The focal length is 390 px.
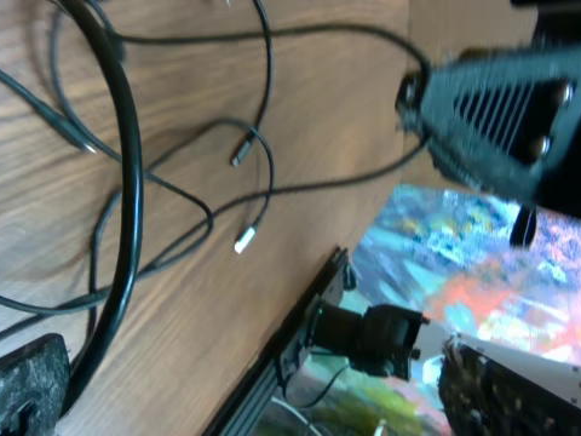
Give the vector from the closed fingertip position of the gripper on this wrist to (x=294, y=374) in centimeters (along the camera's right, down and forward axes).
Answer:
(1.3, 17.9, 44.0)

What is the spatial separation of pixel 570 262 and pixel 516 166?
37.25 inches

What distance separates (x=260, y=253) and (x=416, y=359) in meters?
0.216

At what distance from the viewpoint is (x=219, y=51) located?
0.335 meters

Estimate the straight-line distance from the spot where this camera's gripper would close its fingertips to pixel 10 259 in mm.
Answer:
190

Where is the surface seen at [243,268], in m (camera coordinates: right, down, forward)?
(-0.052, 0.055, 0.431)

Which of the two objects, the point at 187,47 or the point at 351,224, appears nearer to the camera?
the point at 187,47

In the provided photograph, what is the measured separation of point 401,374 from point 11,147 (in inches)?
17.68

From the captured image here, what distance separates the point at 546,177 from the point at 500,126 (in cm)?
3.3

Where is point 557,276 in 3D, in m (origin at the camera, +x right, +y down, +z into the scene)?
(0.625, 0.138, 0.970)

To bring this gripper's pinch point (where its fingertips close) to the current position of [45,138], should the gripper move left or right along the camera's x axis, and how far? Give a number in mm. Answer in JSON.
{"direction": "left", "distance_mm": 133}

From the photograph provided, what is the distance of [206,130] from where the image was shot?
338 millimetres

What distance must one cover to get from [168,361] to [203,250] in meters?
0.105

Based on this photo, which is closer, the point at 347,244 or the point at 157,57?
the point at 157,57

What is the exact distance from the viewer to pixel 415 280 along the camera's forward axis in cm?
116.3

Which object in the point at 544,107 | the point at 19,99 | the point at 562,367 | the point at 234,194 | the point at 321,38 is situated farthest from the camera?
the point at 321,38

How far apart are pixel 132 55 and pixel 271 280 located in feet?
1.019

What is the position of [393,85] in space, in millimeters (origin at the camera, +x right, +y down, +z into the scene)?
(205, -266, 806)

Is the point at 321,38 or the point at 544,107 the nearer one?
the point at 544,107

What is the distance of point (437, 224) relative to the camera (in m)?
1.050

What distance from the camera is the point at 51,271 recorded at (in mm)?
233

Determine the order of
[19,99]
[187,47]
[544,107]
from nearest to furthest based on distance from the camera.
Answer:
[544,107] → [19,99] → [187,47]

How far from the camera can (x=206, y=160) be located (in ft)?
1.132

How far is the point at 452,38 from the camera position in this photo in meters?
0.800

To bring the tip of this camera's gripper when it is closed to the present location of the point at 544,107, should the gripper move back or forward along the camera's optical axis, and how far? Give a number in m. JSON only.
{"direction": "forward", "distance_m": 0.076}

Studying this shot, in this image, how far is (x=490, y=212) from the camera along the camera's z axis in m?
0.968

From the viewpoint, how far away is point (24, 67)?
7.86 inches
